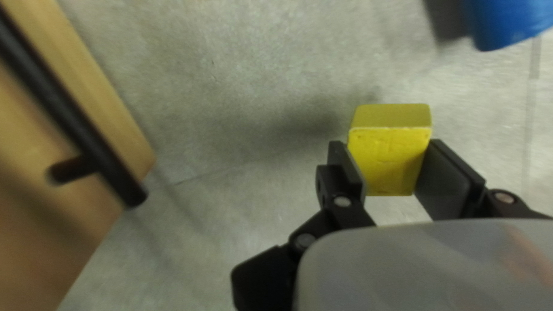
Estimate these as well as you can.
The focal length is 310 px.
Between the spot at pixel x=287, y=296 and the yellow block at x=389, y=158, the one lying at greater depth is the yellow block at x=389, y=158.
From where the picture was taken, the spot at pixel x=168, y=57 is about 7.1 inches away.
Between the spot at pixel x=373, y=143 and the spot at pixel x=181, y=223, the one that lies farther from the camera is the spot at pixel x=181, y=223.
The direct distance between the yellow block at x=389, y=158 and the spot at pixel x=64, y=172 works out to 5.8 inches.
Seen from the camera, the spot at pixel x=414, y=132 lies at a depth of 5.4 inches.
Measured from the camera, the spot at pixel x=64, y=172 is 5.3 inches away.
